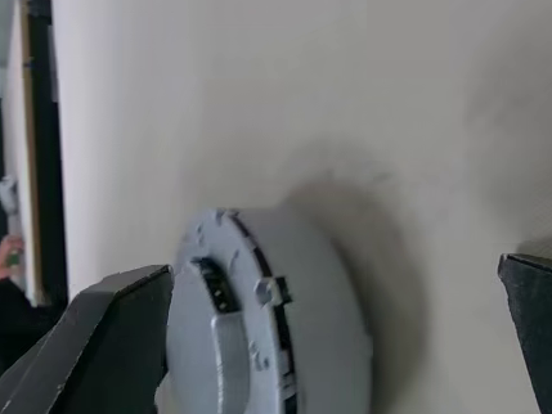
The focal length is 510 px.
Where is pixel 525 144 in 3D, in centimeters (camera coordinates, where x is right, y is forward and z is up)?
(4.9, 9.9, 1.2)

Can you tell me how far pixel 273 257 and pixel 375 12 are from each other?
0.068 metres

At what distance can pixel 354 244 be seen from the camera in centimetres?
14.3

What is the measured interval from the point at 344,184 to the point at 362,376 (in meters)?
0.052

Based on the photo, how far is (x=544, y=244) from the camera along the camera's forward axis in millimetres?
98

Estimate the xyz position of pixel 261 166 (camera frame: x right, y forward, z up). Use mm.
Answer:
(-5, 183, 15)

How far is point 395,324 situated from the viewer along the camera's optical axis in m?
0.132

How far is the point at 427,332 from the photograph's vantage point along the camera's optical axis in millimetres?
123

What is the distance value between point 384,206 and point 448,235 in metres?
0.021

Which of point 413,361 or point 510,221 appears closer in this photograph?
point 510,221

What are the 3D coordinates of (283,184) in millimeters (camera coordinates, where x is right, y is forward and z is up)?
(3, 171, 8)

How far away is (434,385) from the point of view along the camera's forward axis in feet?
0.400

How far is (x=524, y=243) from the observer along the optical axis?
101mm

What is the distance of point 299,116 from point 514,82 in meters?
0.072

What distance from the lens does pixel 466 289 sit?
0.113 meters

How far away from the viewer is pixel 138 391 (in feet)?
0.259

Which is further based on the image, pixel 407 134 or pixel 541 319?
pixel 407 134

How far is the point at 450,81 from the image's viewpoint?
0.371 feet

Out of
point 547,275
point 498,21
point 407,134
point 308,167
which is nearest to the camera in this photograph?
point 547,275

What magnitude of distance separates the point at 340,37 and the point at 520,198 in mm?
69

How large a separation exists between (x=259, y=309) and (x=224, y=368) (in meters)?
0.021

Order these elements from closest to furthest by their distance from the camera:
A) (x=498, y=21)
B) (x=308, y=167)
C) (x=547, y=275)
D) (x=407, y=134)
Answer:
1. (x=547, y=275)
2. (x=498, y=21)
3. (x=407, y=134)
4. (x=308, y=167)

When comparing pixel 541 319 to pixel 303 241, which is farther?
pixel 303 241
